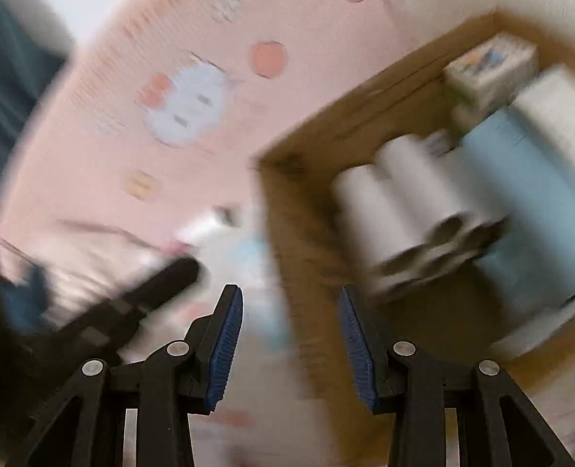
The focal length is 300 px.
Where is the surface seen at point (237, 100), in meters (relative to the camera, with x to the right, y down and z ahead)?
(-0.092, -0.238, 0.497)

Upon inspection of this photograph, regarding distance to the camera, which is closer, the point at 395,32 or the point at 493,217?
the point at 493,217

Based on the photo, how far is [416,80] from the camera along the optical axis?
221 mm

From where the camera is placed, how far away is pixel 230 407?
1.308 feet

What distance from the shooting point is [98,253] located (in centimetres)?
62.0

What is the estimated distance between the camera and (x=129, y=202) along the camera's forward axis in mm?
601

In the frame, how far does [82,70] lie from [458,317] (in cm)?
71.1

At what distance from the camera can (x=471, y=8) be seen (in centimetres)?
21.3

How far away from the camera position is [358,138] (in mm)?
260

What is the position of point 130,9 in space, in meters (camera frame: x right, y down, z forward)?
(-0.276, -0.381, 0.355)

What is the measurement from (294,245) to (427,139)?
0.17 meters

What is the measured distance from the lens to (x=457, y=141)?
0.860 feet

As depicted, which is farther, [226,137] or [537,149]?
[226,137]

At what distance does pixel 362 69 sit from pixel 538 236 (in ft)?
1.37

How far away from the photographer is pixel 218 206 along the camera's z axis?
0.58m

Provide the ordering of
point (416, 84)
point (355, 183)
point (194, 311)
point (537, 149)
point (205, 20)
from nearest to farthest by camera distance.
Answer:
point (537, 149), point (416, 84), point (355, 183), point (205, 20), point (194, 311)

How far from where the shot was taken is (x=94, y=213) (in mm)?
613

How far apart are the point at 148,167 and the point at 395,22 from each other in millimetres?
538

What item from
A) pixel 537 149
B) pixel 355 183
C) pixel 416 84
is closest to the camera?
pixel 537 149

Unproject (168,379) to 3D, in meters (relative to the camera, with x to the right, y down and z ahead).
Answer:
(-0.032, 0.040, 0.069)

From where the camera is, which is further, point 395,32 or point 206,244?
point 206,244

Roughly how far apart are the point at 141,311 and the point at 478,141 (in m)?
0.28

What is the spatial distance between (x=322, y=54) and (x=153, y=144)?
0.36 m
